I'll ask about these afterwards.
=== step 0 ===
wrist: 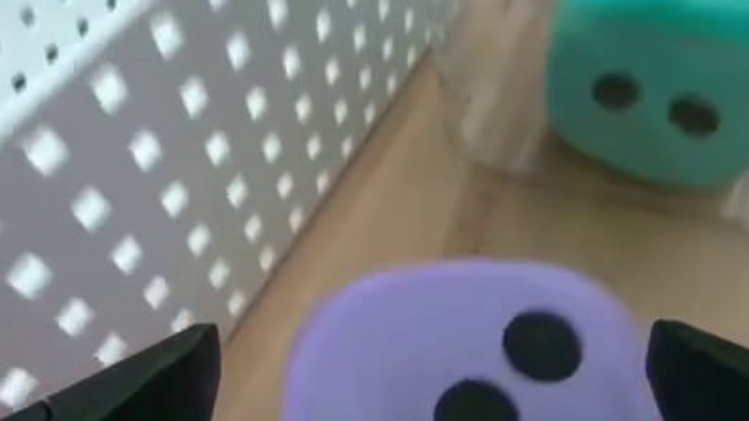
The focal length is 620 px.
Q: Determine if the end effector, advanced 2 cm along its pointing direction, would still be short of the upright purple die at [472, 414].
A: no
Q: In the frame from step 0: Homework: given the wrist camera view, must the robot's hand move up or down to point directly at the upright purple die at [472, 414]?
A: down
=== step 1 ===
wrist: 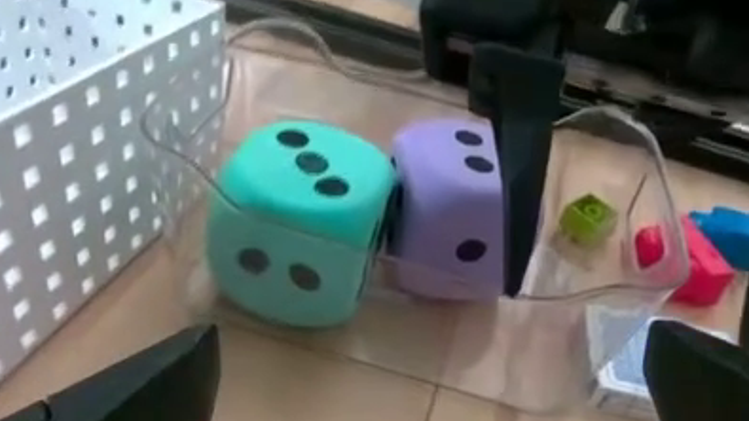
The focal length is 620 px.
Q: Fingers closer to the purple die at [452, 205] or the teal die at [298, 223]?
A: teal die
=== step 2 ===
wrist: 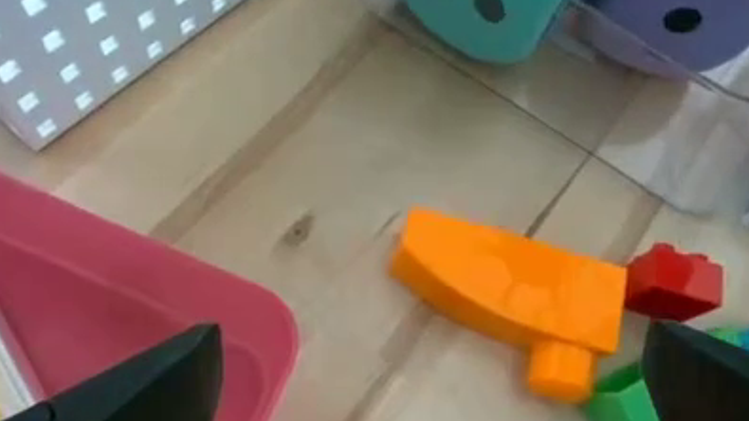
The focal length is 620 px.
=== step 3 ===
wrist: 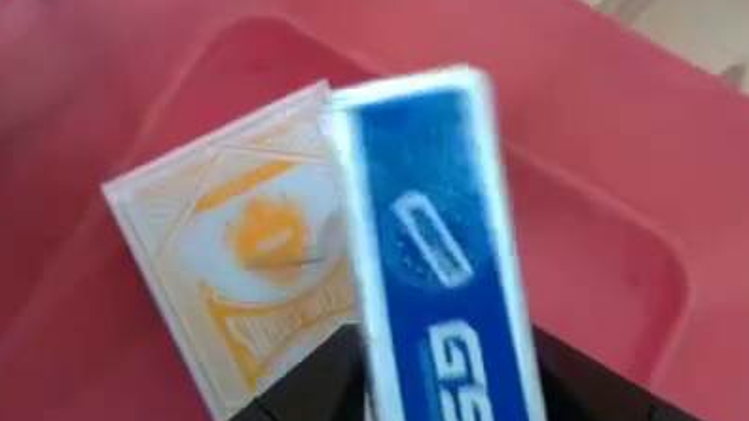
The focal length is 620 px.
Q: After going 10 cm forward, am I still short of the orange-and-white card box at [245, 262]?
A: no
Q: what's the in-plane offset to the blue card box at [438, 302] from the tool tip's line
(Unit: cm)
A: 0.3 left; 2.4 up
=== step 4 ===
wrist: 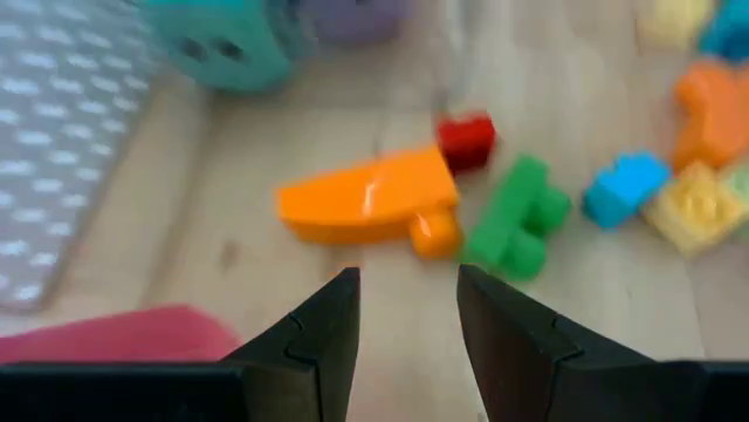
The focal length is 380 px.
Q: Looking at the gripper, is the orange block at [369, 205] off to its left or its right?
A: left
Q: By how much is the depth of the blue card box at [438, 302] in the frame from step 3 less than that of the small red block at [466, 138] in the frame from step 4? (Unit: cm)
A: 14.0
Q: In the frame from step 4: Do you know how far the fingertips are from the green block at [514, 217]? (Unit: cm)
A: 10.1
